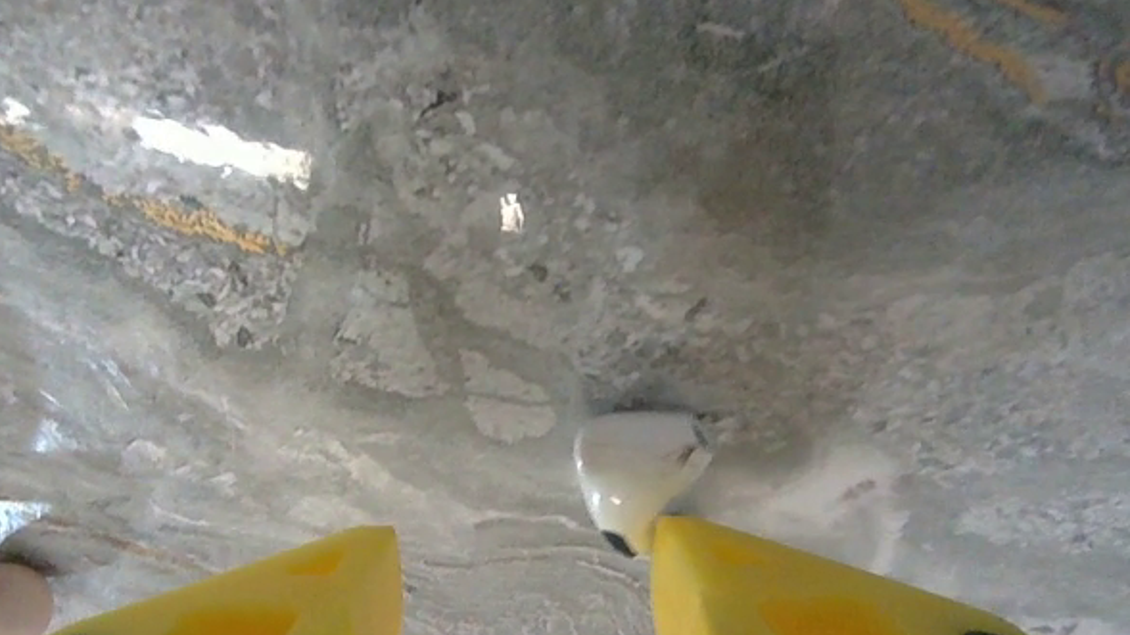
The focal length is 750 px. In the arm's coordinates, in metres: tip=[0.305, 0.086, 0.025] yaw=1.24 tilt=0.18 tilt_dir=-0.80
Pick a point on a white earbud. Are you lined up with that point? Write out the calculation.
White earbud: pixel (637, 470)
Spot straight below the gripper: (533, 468)
Offset right in the picture ≈ 0.013 m
Offset up in the picture ≈ 0.008 m
Picture right, in the arm's axes = (cos(yaw), sin(yaw)) = (cos(1.24), sin(1.24)) = (0.325, 0.946)
Picture up, in the arm's axes = (-sin(yaw), cos(yaw)) = (-0.946, 0.325)
Move = offset right × picture right + offset up × picture up = 0.013 × (0.325, 0.946) + 0.008 × (-0.946, 0.325) = (-0.003, 0.015) m
New position = tip + move = (0.305, 0.086) + (-0.003, 0.015) = (0.302, 0.101) m
Length of the move = √((-0.003)² + 0.015²) = 0.015 m
Lined up (within 0.02 m)? 0.015 < 0.02, so yes
